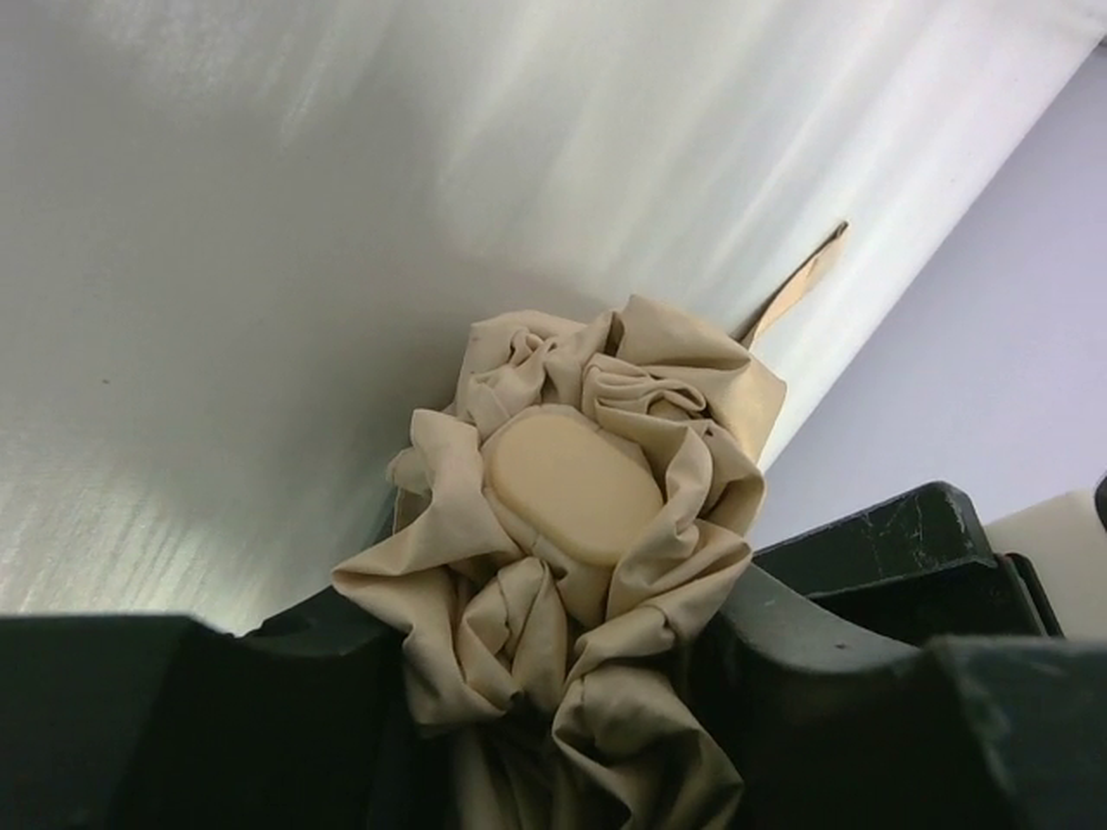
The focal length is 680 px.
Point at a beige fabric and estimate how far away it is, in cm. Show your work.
Location: (537, 649)
Edge pixels: (381, 544), (732, 581)
Apparent size = √((732 − 381)² + (581 − 544)²) = 353 px
Actual size ≈ 4.6 cm
Depth = focal length × actual size ÷ apparent size = 680 × 4.6 ÷ 353 = 8.9 cm
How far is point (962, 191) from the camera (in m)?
0.54
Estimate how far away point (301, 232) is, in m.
0.09
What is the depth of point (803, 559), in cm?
16.5
